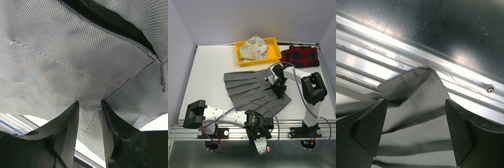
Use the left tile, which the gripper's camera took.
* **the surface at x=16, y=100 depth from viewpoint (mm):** 196
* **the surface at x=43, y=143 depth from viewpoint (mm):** 52
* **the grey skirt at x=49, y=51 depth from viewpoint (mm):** 110
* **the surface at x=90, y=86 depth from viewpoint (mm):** 127
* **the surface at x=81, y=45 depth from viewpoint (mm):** 99
